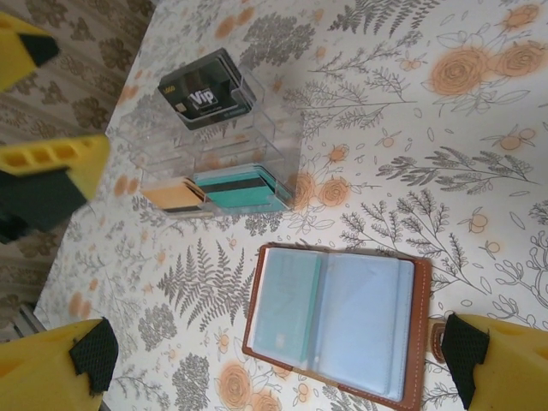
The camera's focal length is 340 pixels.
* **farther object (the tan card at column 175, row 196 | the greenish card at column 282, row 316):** tan card
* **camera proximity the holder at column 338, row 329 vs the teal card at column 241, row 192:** holder
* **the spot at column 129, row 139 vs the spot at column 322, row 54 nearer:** spot at column 322, row 54
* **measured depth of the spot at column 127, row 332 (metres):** 0.431
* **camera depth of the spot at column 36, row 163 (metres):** 0.176
